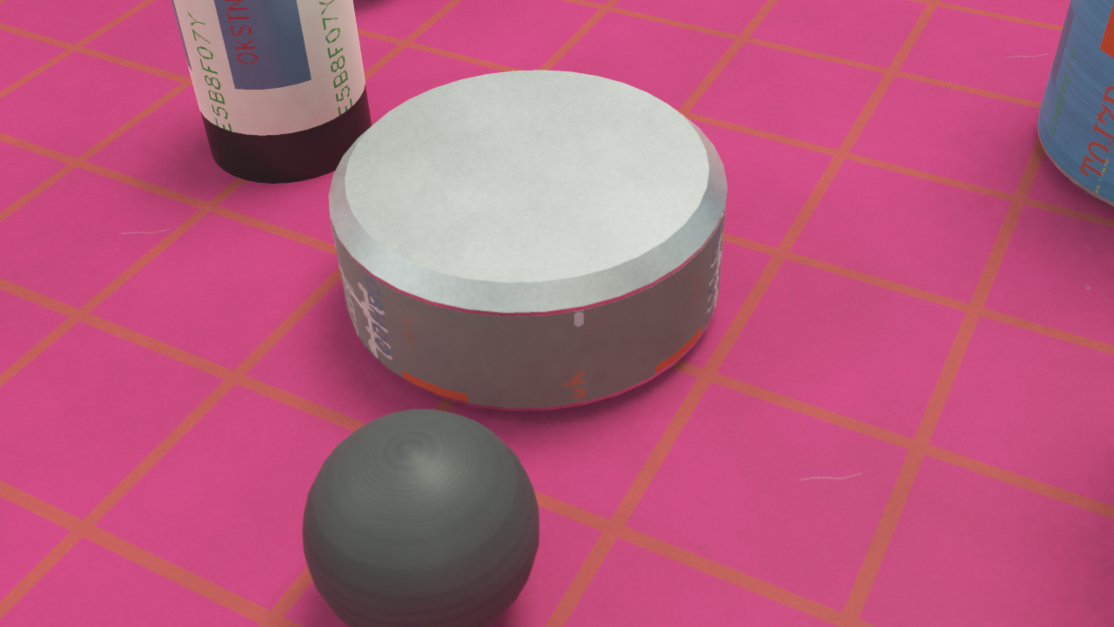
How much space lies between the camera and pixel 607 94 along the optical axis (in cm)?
27.5

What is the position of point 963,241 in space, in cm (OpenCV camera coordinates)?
(9.7, -1.7, 28.8)

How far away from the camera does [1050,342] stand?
261 mm

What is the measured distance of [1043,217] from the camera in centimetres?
29.4

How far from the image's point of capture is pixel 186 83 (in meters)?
0.352

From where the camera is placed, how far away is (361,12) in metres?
0.381

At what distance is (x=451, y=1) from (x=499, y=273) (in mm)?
182

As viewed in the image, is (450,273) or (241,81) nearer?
(450,273)

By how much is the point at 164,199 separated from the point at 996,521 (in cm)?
21.2

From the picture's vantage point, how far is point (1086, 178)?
0.293 m

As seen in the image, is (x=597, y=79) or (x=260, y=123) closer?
(x=597, y=79)

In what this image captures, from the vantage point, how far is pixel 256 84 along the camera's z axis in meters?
0.293

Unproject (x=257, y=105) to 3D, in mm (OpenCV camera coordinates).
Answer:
(-74, -51, 297)

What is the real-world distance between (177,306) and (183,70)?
0.355 ft

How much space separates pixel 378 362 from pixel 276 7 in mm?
88

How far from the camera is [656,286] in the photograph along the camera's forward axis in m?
0.234

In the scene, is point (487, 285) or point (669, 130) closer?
point (487, 285)
